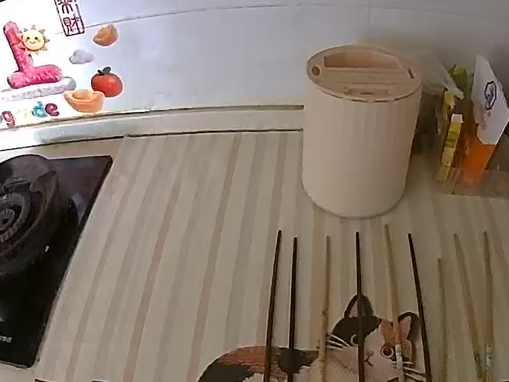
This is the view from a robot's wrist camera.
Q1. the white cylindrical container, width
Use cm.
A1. 12.7

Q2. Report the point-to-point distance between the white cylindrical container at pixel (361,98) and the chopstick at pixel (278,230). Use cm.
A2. 20.8

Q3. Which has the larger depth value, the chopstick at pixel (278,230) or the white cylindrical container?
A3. chopstick

